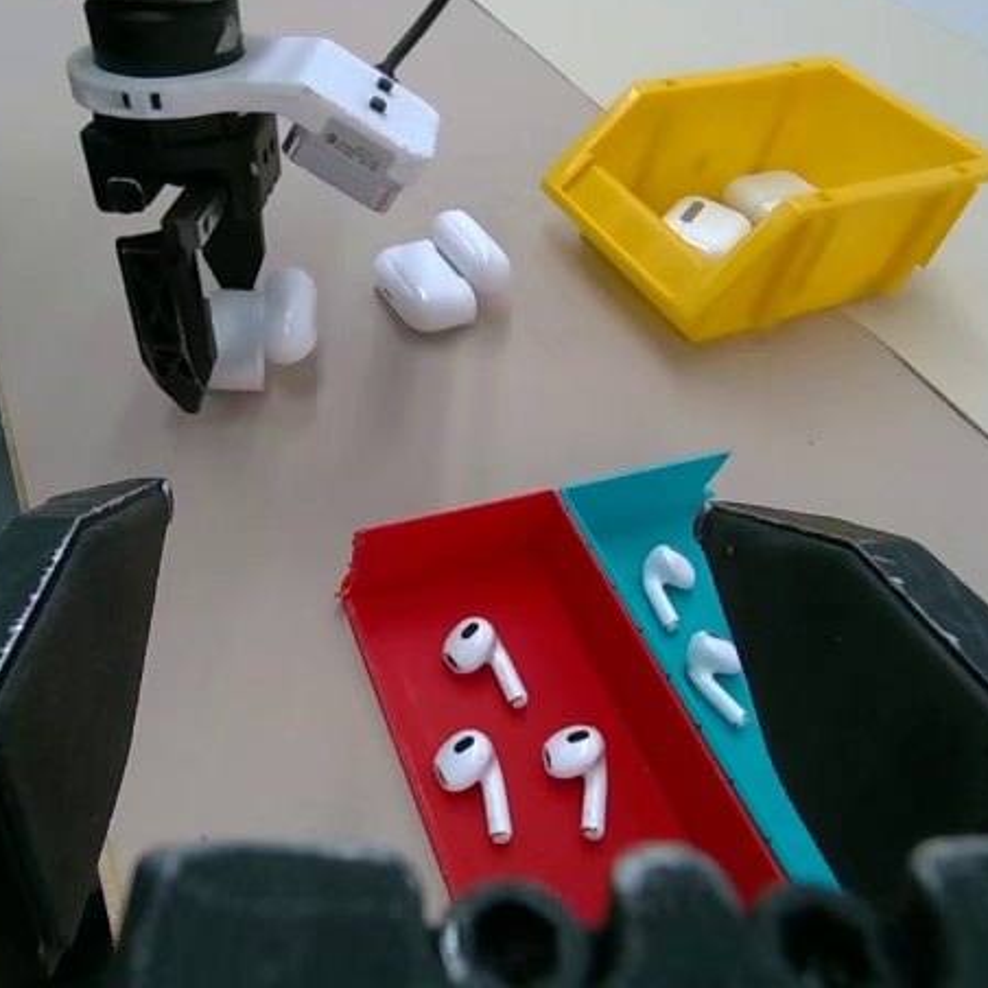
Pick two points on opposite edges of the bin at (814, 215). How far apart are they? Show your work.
Real span ≈ 15.1 cm
Opposite edges: (679, 80), (890, 291)
Span in pixels = √((890 - 679)² + (291 - 80)²) = 298 px
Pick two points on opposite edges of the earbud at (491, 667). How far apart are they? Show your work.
Real span ≈ 3.1 cm
Opposite edges: (454, 630), (526, 702)
Span in pixels = √((526 - 454)² + (702 - 630)²) = 102 px
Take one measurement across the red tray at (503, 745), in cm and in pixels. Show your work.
Real span ≈ 8.1 cm
Opposite edges: (415, 798), (652, 658)
Span in pixels = √((652 - 415)² + (798 - 658)²) = 275 px
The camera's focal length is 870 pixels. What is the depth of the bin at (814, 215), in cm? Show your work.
Depth = focal length × real span / span in pixels = 870 × 15.1 / 298 = 44.1 cm
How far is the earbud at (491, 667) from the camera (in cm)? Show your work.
Depth = focal length × real span / span in pixels = 870 × 3.1 / 102 = 26.4 cm
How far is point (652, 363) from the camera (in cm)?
38.3
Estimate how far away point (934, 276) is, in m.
0.448
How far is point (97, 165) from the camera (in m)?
0.287
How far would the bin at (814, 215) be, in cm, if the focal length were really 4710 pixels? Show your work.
Depth = focal length × real span / span in pixels = 4710 × 15.1 / 298 = 238.7 cm
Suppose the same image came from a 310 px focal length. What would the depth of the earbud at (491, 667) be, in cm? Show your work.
Depth = focal length × real span / span in pixels = 310 × 3.1 / 102 = 9.4 cm
